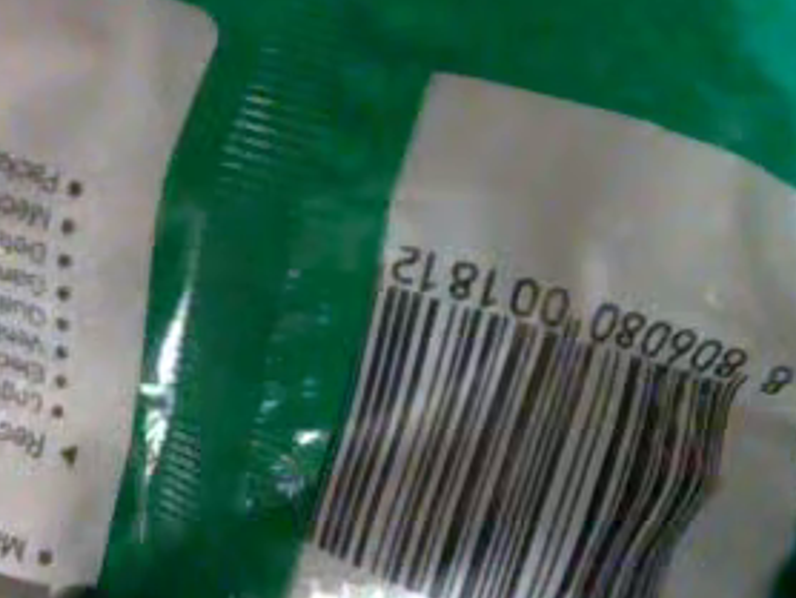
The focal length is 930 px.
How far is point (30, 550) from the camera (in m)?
0.09
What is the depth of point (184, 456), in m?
0.09
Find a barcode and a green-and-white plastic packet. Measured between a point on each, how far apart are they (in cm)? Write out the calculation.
Barcode: at (528, 459), depth ≈ 8.3 cm
Green-and-white plastic packet: at (324, 175), depth ≈ 8.2 cm
Offset across the image ≈ 3.1 cm
Depth offset = 8.3 - 8.2 = 0.1 cm
Straight-line distance = √(offset across the image² + depth offset²) = √(3.1² + 0.1²) = 3.1 cm
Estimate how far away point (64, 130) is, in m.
0.09
